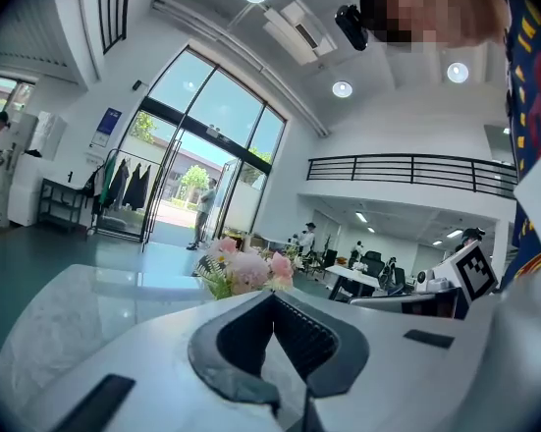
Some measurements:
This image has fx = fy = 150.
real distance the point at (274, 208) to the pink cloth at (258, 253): Not visible.
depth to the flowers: 25 cm.
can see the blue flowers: NO.
